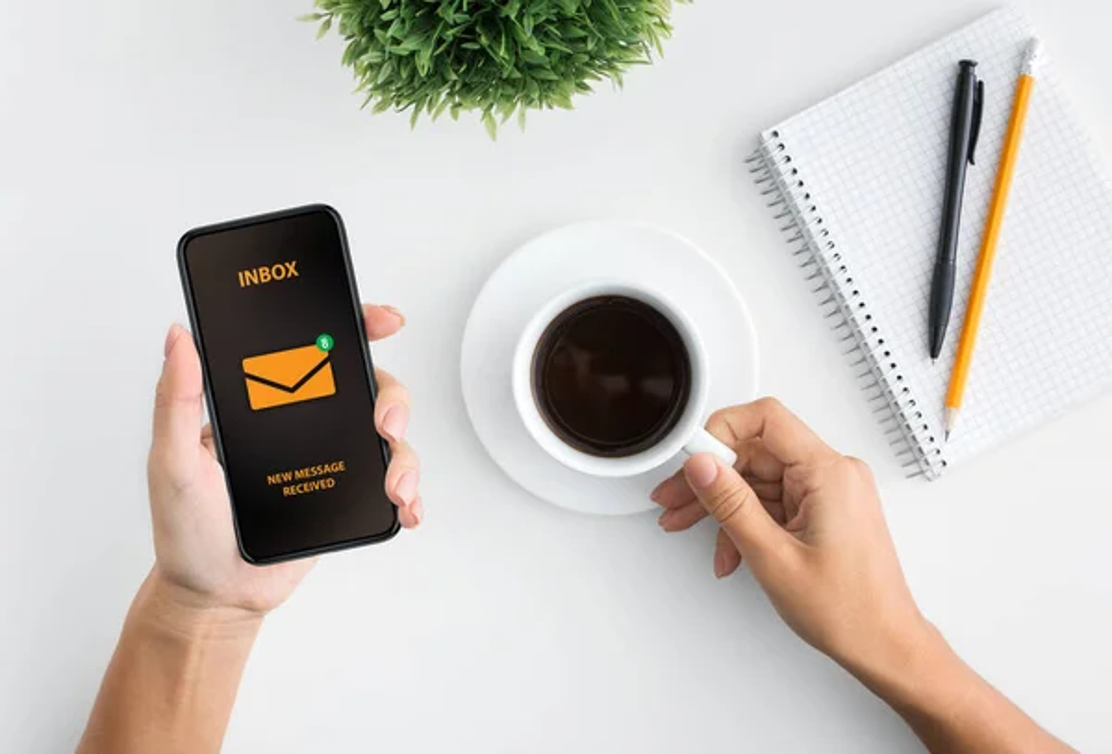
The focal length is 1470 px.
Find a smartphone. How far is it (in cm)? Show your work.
Location: (290, 384)
Endpoints: (256, 217), (323, 551)
Span in the image = sqrt((323 - 256)^2 + (551 - 217)^2) = 341 px
Real span: about 14.4 cm
Depth = focal length * real span / span in the image = 1470 * 14.4 / 341 = 62.1 cm
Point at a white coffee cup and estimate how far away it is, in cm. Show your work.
Location: (666, 445)
Endpoints: (523, 332), (736, 458)
Span in the image = sqrt((736 - 523)^2 + (458 - 332)^2) = 247 px
Real span: about 10.8 cm
Depth = focal length * real span / span in the image = 1470 * 10.8 / 247 = 64.3 cm
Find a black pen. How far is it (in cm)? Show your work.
Location: (953, 199)
Endpoints: (931, 358), (972, 62)
Span in the image = sqrt((972 - 931)^2 + (358 - 62)^2) = 299 px
Real span: about 14.2 cm
Depth = focal length * real span / span in the image = 1470 * 14.2 / 299 = 69.8 cm
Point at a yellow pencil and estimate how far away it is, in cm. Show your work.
Location: (992, 236)
Endpoints: (947, 436), (1036, 39)
Span in the image = sqrt((1036 - 947)^2 + (436 - 39)^2) = 407 px
Real span: about 19.3 cm
Depth = focal length * real span / span in the image = 1470 * 19.3 / 407 = 69.7 cm
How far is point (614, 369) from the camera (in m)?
0.68
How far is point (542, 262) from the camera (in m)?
0.68
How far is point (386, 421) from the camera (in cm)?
61.5
